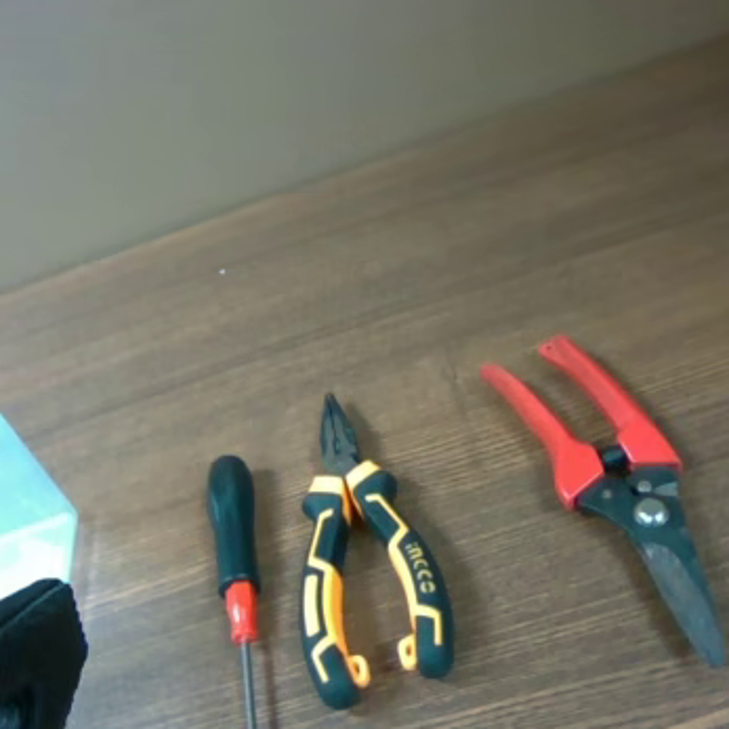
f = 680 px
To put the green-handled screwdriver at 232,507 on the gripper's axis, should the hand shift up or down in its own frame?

It's down in the gripper's frame.

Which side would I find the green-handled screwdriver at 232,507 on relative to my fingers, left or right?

That's left.

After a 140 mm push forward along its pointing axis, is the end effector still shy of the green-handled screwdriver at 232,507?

yes

